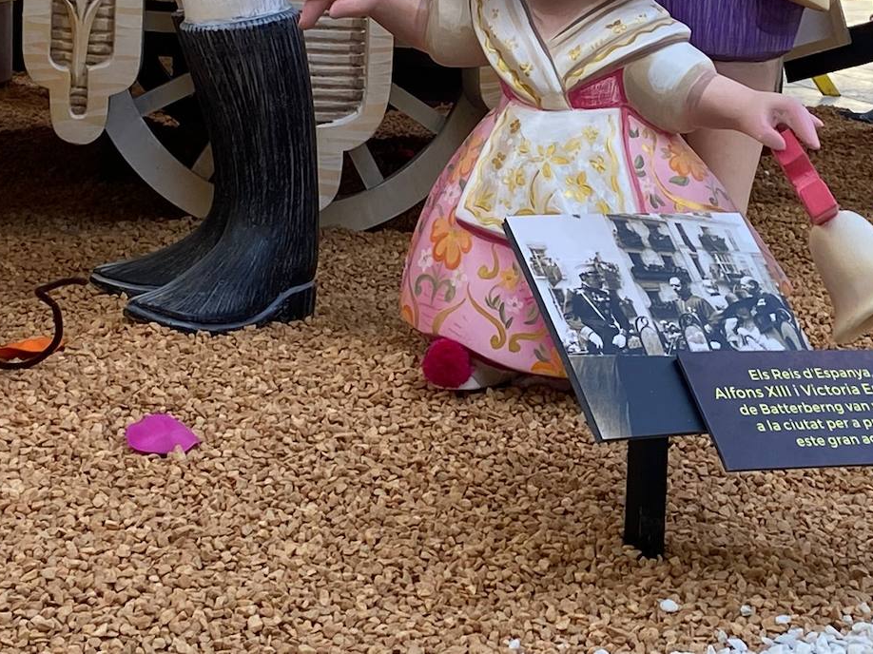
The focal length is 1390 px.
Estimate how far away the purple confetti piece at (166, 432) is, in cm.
141.6
